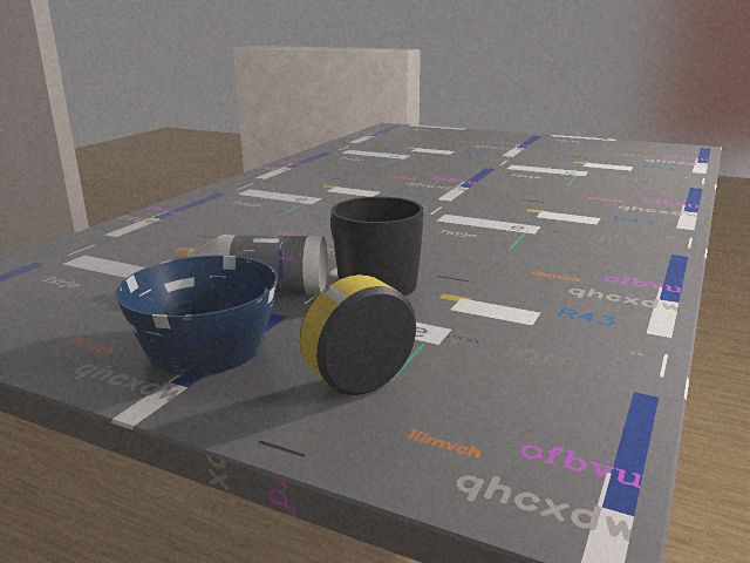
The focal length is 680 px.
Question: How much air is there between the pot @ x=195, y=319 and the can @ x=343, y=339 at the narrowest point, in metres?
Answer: 0.051

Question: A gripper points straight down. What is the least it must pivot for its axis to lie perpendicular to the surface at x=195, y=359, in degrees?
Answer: 72

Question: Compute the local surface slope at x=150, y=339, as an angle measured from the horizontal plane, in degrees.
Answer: 73

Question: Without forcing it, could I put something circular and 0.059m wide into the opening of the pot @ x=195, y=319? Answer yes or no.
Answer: yes

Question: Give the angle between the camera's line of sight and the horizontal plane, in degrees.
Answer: 23

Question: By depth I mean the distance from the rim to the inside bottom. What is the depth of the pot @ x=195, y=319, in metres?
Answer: 0.055

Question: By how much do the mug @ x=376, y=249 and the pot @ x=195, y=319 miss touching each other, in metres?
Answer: 0.089

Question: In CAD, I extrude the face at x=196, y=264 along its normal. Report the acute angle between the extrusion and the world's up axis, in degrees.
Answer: 76

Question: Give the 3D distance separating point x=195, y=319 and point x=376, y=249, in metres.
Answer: 0.202

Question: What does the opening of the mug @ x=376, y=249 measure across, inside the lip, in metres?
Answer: 0.084

